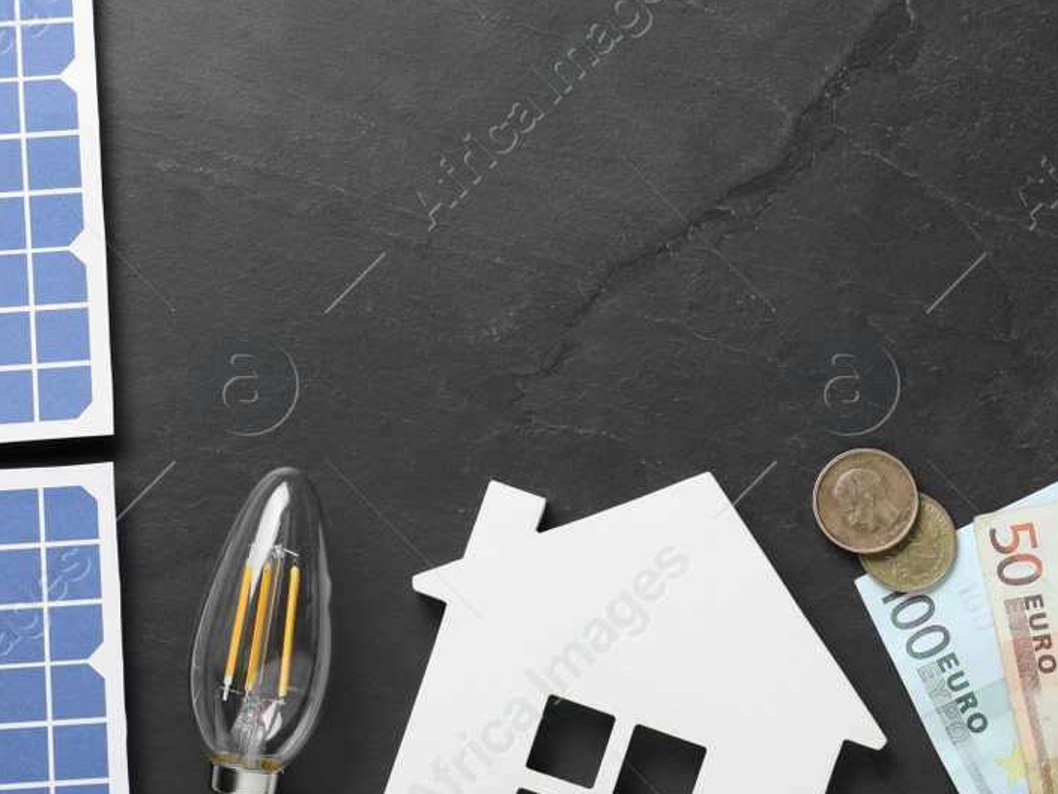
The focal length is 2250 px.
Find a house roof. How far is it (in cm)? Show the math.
Location: (607, 566)
Edges: (424, 570), (881, 730)
Size in pixels = √((881 - 424)² + (730 - 570)²) = 484 px
Real size ≈ 11.8 cm
Depth = focal length · real size / size in pixels = 2250 · 11.8 / 484 = 54.9 cm
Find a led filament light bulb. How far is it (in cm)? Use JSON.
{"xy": [263, 657], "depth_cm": 52.9}
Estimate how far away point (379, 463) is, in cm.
55.3
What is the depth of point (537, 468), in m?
0.556
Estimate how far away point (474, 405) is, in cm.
55.6
